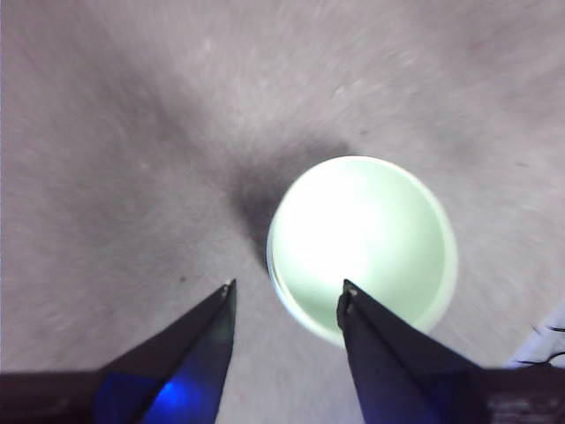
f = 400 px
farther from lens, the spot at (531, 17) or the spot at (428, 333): the spot at (531, 17)
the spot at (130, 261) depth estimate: 343 millimetres
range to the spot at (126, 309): 336 millimetres
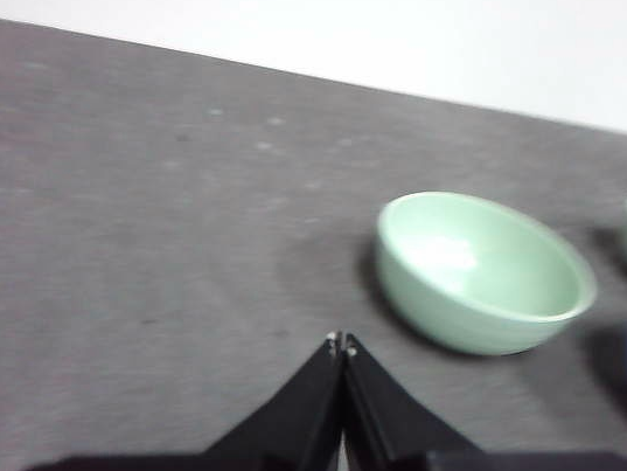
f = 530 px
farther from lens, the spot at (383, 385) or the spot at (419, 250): the spot at (419, 250)
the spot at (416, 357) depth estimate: 322 millimetres
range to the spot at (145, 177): 428 millimetres
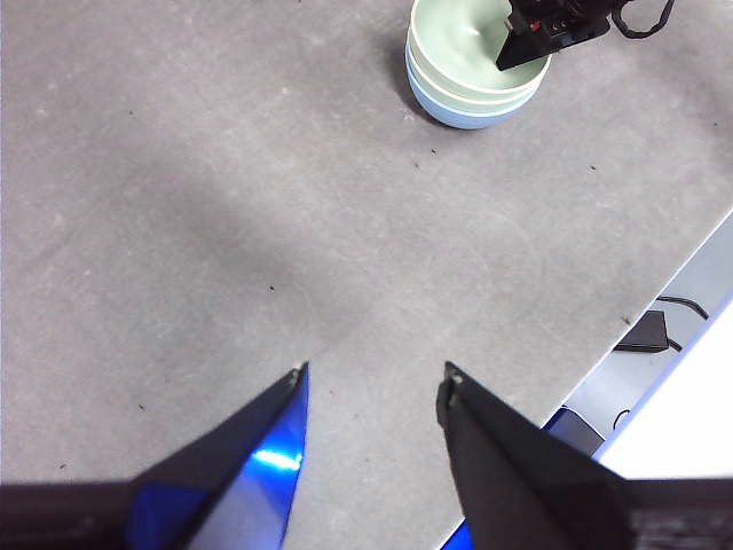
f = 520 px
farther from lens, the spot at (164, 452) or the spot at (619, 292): the spot at (619, 292)
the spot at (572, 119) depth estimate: 562 millimetres
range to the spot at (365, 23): 591 millimetres
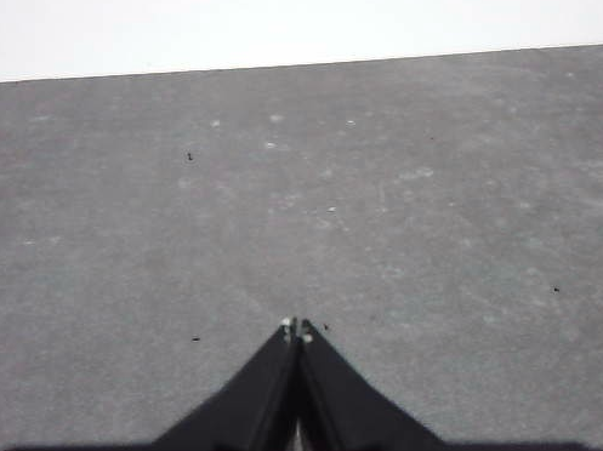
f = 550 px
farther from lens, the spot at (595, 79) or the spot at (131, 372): the spot at (595, 79)
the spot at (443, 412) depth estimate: 265 millimetres
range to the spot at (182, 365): 290 millimetres
